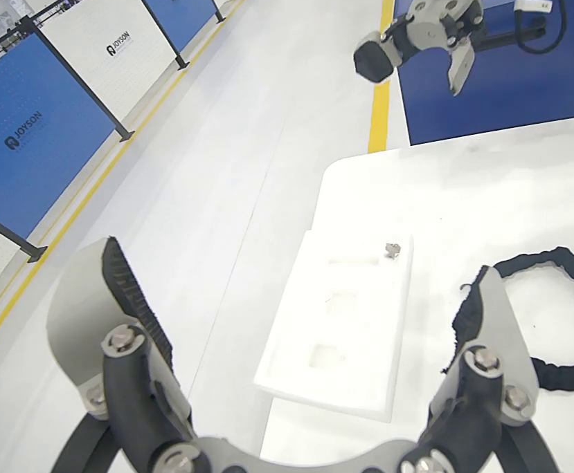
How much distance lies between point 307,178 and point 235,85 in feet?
5.83

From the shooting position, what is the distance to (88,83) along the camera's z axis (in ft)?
10.27

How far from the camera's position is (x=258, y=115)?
255.5 cm

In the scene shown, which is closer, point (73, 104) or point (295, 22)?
point (73, 104)

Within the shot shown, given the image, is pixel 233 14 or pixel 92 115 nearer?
pixel 92 115

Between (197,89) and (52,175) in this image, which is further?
(197,89)

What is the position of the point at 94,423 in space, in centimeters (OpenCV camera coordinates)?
(-5.1, 4.9, 8.5)

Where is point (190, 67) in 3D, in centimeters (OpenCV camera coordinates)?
(-115.8, -202.4, 406.3)

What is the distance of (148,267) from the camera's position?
6.370 ft

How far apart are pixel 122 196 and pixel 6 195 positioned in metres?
0.80

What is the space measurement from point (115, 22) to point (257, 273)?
338.4 centimetres

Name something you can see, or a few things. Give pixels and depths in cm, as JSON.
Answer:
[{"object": "white foam tray", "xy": [345, 323], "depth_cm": 49.9}, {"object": "small key", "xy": [392, 249], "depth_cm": 54.0}]

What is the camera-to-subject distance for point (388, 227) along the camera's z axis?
627 millimetres

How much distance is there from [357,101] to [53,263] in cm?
240.8

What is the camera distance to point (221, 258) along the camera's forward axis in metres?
1.74

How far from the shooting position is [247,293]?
1.51 metres

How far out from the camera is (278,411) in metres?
0.48

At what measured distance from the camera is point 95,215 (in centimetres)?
263.9
